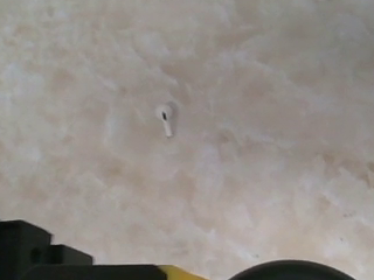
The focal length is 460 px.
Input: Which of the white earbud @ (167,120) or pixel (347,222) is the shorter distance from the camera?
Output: pixel (347,222)
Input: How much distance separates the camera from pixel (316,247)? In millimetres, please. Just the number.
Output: 364
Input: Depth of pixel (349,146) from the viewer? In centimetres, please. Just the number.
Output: 37.6
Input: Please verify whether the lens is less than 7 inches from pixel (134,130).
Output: No
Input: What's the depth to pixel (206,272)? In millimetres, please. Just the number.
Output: 394
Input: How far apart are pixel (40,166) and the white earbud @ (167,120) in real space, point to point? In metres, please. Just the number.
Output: 0.155
